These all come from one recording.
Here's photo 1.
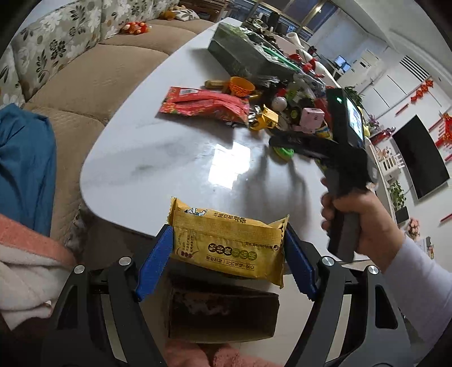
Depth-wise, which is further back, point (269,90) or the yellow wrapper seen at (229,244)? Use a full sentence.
Of point (269,90) and the yellow wrapper seen at (229,244), the one with the larger depth is point (269,90).
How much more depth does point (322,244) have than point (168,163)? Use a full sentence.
The distance from the camera to point (322,244) minus the distance to point (168,163) comes out to 5.2 centimetres.
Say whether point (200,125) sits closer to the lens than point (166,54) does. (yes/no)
yes
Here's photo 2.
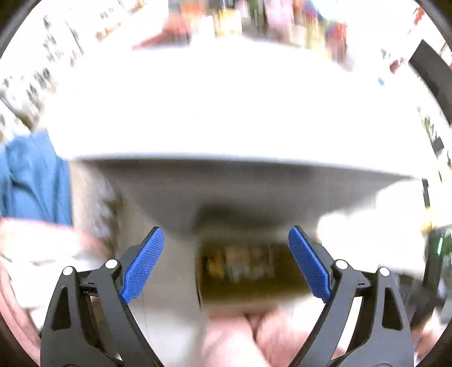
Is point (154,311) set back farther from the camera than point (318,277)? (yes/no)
yes
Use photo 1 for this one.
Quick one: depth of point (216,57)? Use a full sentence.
The depth at point (216,57) is 37.5 centimetres.
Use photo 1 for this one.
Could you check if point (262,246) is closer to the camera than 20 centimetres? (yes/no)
yes
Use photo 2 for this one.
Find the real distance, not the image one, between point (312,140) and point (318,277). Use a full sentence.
In the real scene, point (312,140) and point (318,277) are separated by 13.6 centimetres, point to point.
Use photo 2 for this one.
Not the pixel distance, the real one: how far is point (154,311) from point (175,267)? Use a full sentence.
The distance of point (154,311) from point (175,267) is about 27.7 centimetres.
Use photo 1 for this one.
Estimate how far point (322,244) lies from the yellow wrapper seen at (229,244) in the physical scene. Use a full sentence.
The yellow wrapper seen at (229,244) and point (322,244) are 23.1 centimetres apart.
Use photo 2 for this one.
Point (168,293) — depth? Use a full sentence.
From the look of it, point (168,293) is 66.5 centimetres from the camera.
